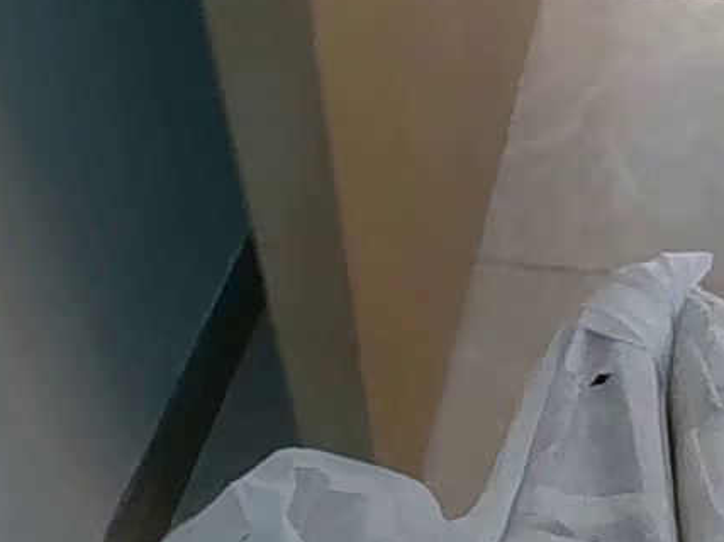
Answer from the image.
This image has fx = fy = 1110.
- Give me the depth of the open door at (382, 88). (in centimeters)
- 70.6 cm
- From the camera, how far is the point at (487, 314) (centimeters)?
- 112.0 cm
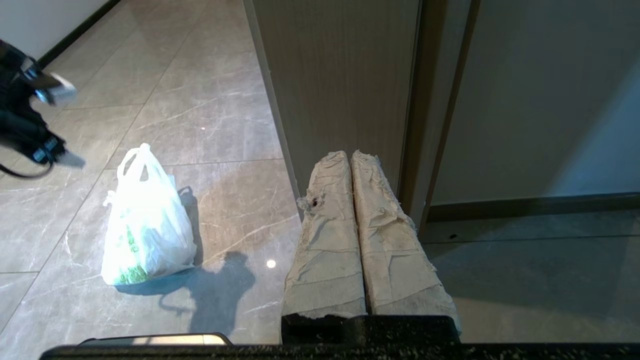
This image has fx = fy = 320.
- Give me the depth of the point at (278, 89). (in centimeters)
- 42.9 cm
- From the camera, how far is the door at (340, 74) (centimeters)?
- 41.2 cm
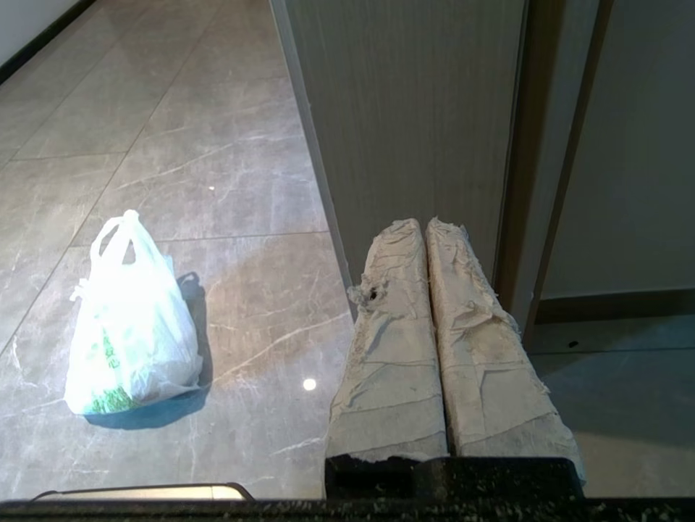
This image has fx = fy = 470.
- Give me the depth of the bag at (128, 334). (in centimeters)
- 80.2 cm
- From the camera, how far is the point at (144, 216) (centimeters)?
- 129.6 cm
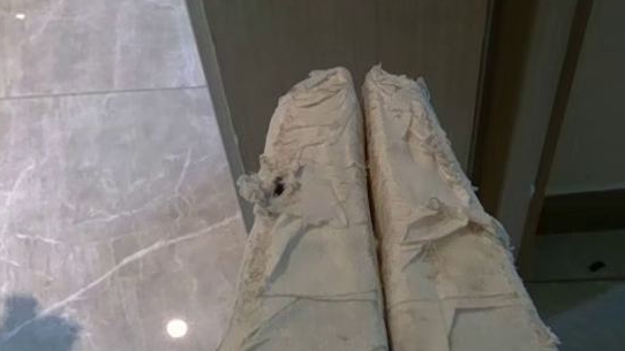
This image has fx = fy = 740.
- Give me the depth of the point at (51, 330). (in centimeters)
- 90.3 cm
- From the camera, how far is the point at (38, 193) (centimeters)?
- 104.0 cm
